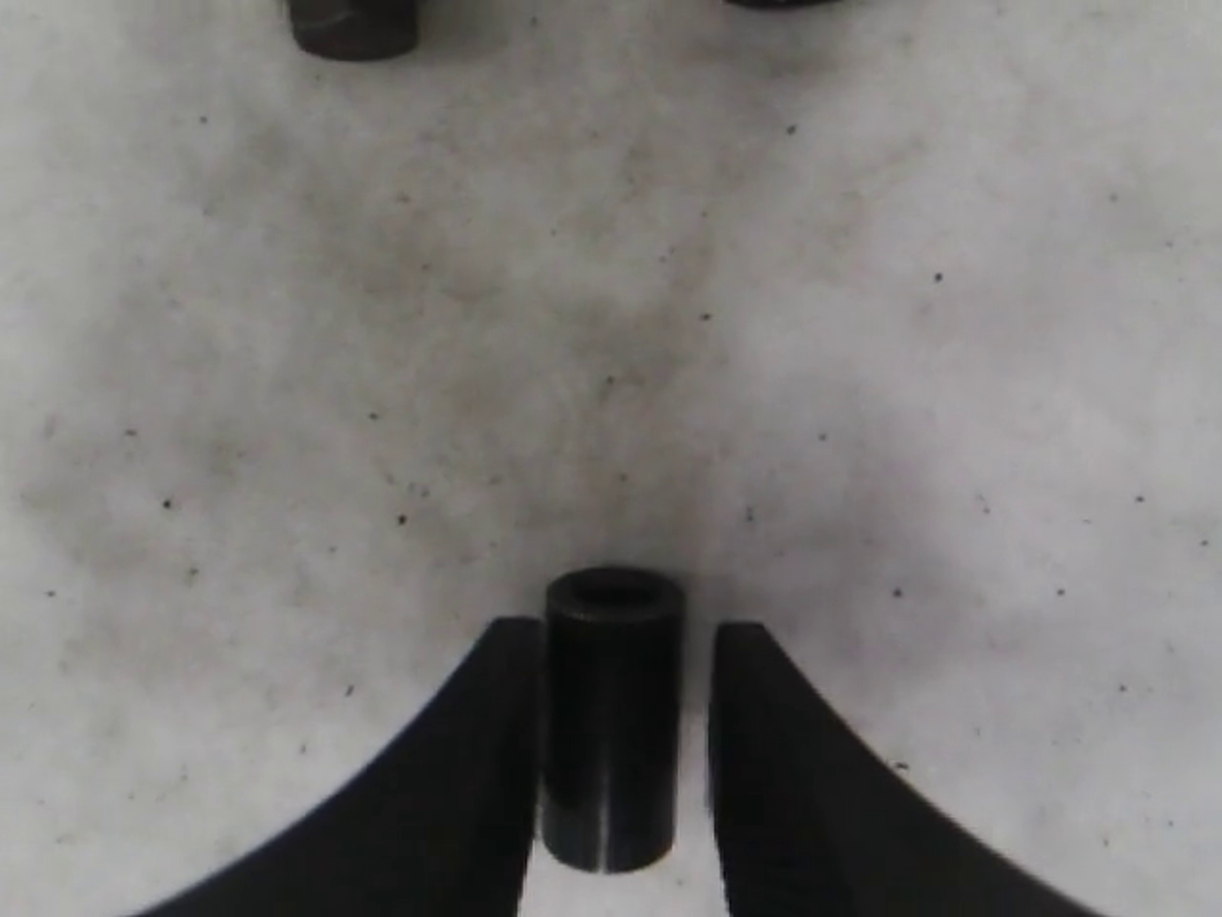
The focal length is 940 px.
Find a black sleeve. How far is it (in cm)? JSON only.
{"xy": [613, 767], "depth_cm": 11.3}
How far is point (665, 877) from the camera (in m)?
0.136
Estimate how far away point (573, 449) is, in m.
0.125
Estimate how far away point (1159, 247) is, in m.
0.118
